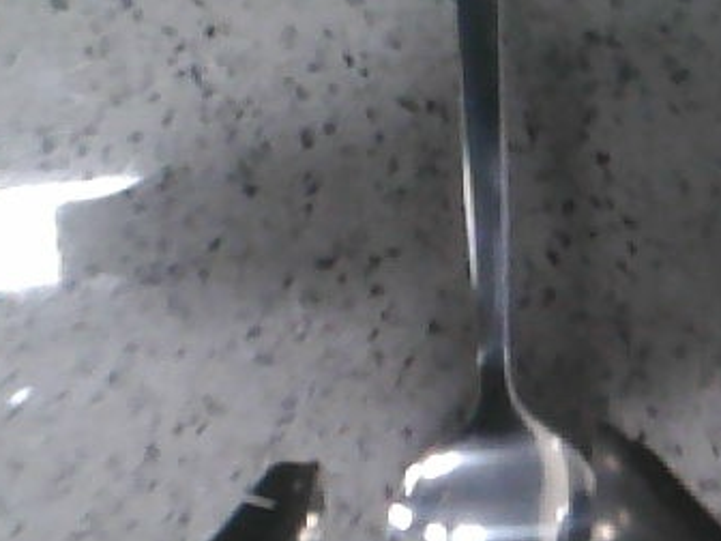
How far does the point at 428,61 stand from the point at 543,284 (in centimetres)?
3.9

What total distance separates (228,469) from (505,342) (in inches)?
1.91

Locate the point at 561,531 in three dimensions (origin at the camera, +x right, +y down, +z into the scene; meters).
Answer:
(0.033, 0.043, 0.172)

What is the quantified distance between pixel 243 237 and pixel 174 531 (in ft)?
0.17

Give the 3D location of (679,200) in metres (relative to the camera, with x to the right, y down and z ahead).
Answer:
(0.049, -0.011, 0.161)

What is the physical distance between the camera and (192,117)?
0.16 m

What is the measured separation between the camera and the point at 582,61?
0.15m

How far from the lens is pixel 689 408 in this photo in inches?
6.71

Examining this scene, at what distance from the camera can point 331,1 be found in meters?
0.15

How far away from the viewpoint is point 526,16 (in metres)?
0.15

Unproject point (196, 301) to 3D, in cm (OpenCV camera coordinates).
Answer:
(-2.5, 0.5, 16.3)

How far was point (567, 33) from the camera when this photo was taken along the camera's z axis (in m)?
0.15

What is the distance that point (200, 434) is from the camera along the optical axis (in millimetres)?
170

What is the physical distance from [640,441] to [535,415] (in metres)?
0.02

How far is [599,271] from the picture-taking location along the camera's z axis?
0.16 meters

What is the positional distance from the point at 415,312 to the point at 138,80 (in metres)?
0.05

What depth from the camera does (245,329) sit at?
6.50 inches
